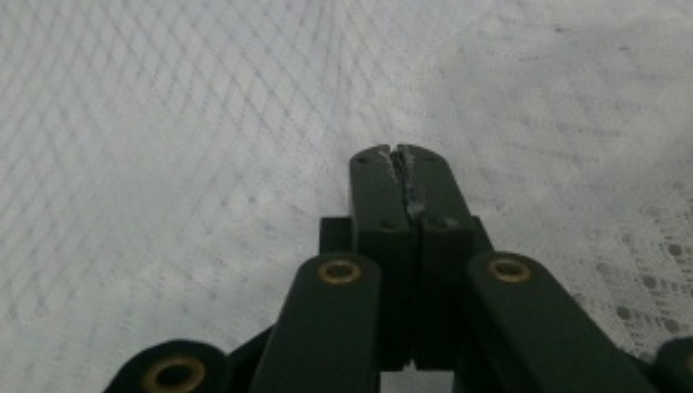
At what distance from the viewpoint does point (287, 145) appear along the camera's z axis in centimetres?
12.9

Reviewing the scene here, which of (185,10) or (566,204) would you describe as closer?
(566,204)

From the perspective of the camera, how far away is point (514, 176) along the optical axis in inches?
4.04

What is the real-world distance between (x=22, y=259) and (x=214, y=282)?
0.049 meters

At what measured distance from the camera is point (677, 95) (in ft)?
0.388

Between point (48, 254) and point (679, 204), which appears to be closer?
point (679, 204)

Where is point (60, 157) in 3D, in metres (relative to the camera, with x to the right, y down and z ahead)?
(-0.075, -0.010, 0.137)

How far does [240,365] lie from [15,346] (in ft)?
0.276

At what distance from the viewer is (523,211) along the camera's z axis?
99mm

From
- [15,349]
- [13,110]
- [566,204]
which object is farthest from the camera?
[13,110]

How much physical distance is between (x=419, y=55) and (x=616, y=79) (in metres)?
0.049

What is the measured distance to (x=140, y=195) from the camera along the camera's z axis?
5.07 inches

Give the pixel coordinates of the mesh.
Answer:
(157,69)

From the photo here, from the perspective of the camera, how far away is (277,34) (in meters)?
0.143

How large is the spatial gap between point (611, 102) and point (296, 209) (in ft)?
0.260

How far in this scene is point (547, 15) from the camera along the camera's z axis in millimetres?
133

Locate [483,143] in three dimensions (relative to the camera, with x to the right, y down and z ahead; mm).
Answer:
(30, -12, 112)

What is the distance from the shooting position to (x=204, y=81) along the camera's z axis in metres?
0.140
